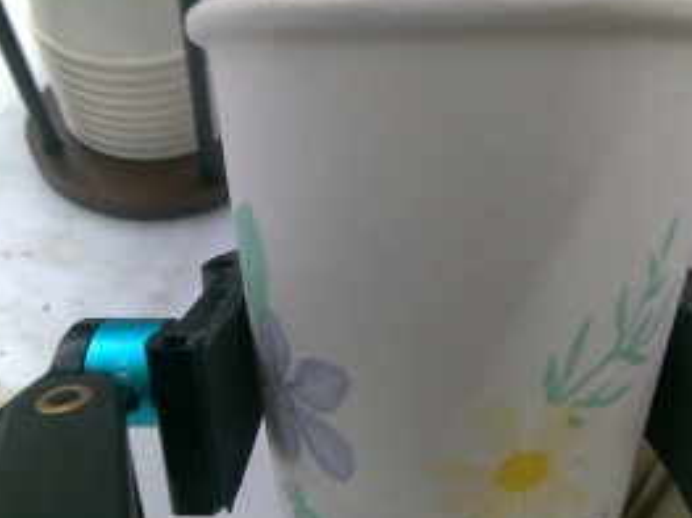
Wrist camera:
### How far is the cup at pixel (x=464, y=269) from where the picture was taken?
5.8 cm.

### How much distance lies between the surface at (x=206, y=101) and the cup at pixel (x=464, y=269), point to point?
17.1 cm.

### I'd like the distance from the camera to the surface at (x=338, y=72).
5.3 cm.

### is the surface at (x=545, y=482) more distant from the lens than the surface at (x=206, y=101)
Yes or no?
No.

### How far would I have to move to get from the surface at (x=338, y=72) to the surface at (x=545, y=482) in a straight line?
5.6 cm.

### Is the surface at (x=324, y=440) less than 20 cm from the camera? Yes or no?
Yes.

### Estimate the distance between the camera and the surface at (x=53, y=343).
20.3 cm.

